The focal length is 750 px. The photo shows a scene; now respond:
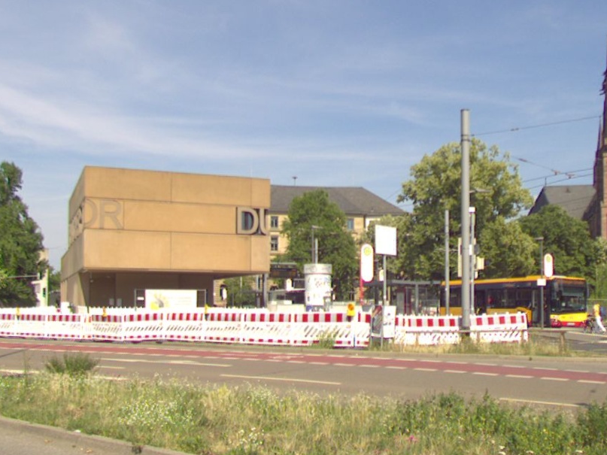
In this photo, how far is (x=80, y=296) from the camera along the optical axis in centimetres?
3823

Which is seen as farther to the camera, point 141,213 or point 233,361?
point 141,213

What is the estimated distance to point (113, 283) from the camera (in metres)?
39.0

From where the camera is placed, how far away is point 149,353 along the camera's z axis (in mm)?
22643

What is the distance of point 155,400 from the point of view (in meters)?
9.78

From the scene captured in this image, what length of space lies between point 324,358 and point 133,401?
9792 mm

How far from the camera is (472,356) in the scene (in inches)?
747

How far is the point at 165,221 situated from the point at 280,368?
21.0 meters

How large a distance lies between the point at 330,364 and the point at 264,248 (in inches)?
821

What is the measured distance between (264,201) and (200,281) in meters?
6.06

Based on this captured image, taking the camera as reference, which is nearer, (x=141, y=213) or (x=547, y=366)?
(x=547, y=366)

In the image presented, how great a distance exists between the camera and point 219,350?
23.5 m

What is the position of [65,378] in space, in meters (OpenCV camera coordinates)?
(-3.76, 2.32, 11.79)

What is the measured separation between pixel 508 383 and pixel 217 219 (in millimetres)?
25385

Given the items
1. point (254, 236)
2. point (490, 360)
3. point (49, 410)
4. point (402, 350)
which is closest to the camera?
point (49, 410)

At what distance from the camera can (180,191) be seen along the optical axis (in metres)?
37.0

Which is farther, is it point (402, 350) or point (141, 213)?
point (141, 213)

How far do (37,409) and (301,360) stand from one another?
34.0 feet

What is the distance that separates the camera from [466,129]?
75.4 feet

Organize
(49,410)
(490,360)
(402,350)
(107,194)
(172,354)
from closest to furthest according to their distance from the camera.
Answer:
(49,410), (490,360), (402,350), (172,354), (107,194)

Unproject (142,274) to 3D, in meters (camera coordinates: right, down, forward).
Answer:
(-7.70, 2.17, 35.99)

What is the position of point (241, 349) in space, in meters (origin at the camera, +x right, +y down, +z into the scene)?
(-1.88, 3.60, 22.66)

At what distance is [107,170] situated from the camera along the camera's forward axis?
35889 millimetres
